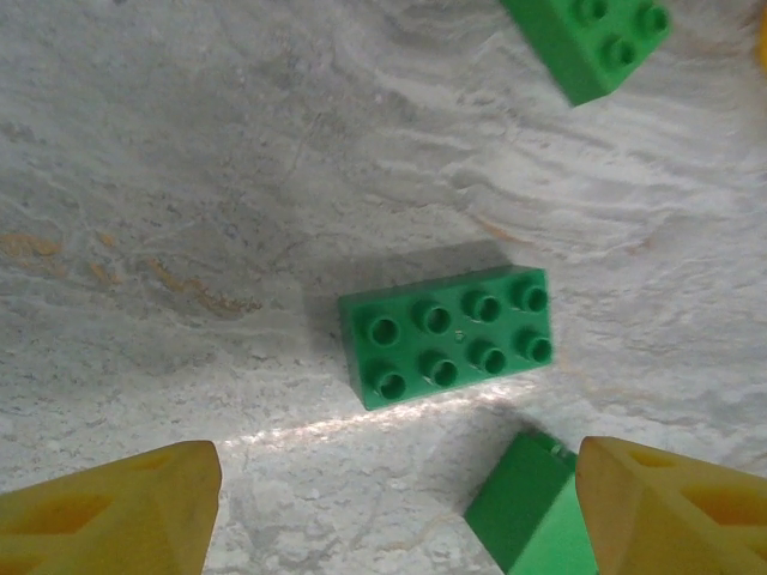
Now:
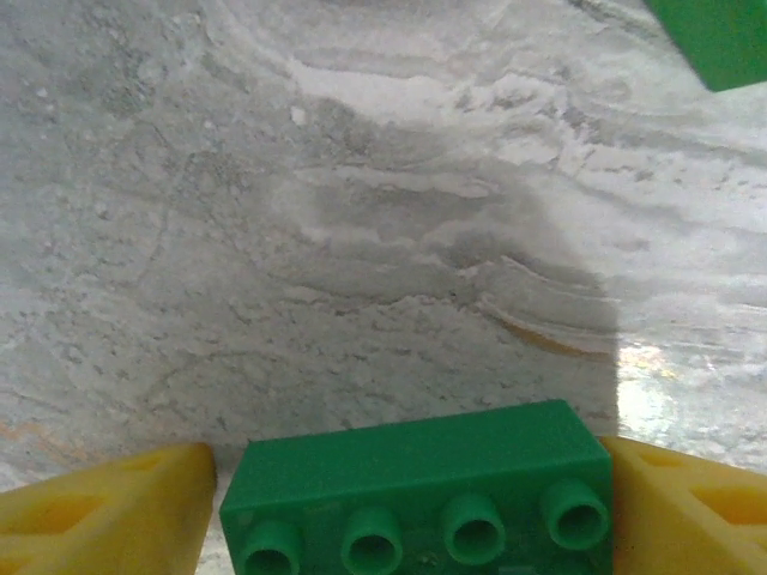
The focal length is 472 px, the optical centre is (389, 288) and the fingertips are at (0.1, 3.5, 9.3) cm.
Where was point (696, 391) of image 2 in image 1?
[576, 266]
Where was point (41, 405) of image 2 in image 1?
[203, 266]
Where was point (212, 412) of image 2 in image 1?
[314, 273]
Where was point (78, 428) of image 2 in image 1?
[226, 283]
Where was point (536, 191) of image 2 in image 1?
[495, 149]
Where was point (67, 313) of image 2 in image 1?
[232, 203]
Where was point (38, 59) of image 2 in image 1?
[240, 53]
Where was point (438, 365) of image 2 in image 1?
[446, 246]
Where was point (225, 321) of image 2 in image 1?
[329, 213]
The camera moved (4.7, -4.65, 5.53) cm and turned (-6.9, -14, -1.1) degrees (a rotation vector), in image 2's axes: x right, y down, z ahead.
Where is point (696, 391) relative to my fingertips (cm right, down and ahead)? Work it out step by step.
Match in image 1: (576, 266)
Lens distortion: small
With the camera's turn undone = (576, 266) rotated by (6.9, 14, 1.1) degrees = (732, 206)
Disparity in y = 206 - 391 = -185 px
Pixels from centre = 206 - 288 = -82 px
Depth = (focal length * move down - pixels from centre * move ahead) / disparity = (472 * (-4.65) - (-82) * 5.53) / (-185) = (-2194.8 - (-453.46)) / (-185) = -1741.34 / (-185) = 9.4 cm
Right of the camera = (x - centre x) * depth / focal length = (696 - 389) * 9.4 / 472 = 6.1 cm
Down from the camera = (y - centre y) * depth / focal length = (391 - 288) * 9.4 / 472 = 2.1 cm
From the fingertips = (right, down, depth) - fingertips = (6.1, 2.1, 9.4) - (0.1, 3.5, 9.3) = (6.0, -1.4, 0.1) cm
Between the fingers? no
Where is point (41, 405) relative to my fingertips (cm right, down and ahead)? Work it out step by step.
Match in image 1: (203, 266)
Lens distortion: small
With the camera's turn undone = (203, 266) rotated by (6.9, 14, 1.1) degrees = (326, 209)
Disparity in x = 326 - 41 = 285 px
Pixels from centre = 326 - 389 = -63 px
Depth = (focal length * move right - pixels from centre * move ahead) / disparity = (472 * 4.7 - (-63) * 5.53) / 285 = (2218.4 - (-348.39)) / 285 = 2566.79 / 285 = 9.0 cm
Right of the camera: about -6.8 cm
Down from the camera: about 2.3 cm
From the fingertips = (right, down, depth) - fingertips = (-6.8, 2.3, 9.0) - (0.1, 3.5, 9.3) = (-6.9, -1.2, -0.3) cm
Between the fingers? no
